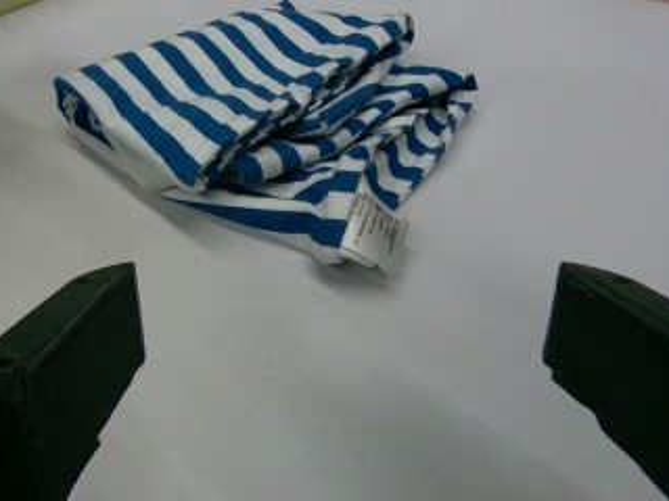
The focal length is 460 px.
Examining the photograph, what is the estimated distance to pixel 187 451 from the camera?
0.125 m

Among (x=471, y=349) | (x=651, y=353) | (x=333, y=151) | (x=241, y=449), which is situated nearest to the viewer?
(x=651, y=353)

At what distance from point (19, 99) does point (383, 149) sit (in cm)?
21.5

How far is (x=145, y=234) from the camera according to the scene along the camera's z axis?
0.590 ft

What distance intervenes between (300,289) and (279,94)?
0.093 metres

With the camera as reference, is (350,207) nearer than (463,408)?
No

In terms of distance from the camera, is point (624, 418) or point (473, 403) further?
point (473, 403)

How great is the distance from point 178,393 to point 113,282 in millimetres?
70

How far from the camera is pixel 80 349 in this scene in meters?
0.067

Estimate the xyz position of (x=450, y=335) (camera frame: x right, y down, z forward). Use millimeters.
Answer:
(37, 27, 149)

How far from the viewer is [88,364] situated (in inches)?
2.72

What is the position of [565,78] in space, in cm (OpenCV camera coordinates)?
(12.3, -9.3, 25.1)

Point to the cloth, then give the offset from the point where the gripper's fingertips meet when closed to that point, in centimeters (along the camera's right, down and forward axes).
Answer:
(258, 115), offset (-3.2, -6.2, 7.2)

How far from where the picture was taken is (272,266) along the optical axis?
0.553 ft

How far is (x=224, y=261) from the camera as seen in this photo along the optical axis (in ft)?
0.558

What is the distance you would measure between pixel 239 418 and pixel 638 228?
0.528ft

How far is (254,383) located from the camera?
13.9 cm

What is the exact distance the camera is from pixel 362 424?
0.427ft
